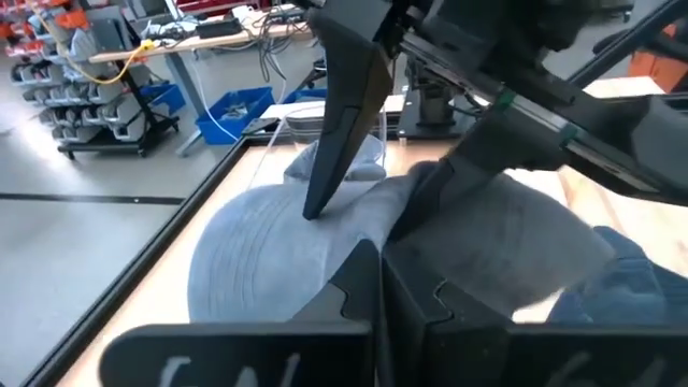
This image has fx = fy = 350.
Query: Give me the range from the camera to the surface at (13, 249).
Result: The camera depth at the surface at (13, 249) is 2.25 m.
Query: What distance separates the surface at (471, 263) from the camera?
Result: The camera is separated from the surface at (471, 263) by 0.14 m.
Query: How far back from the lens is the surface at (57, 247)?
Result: The depth of the surface at (57, 247) is 2.19 m.
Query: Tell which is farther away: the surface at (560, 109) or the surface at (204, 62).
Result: Ranking the surface at (560, 109) and the surface at (204, 62) by depth, the farther comes out as the surface at (204, 62).
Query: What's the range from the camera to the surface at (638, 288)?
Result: The distance between the lens and the surface at (638, 288) is 0.31 m.
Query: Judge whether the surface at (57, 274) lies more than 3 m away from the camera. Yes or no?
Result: no
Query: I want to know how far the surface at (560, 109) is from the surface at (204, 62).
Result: The estimated distance from the surface at (204, 62) to the surface at (560, 109) is 5.00 m.
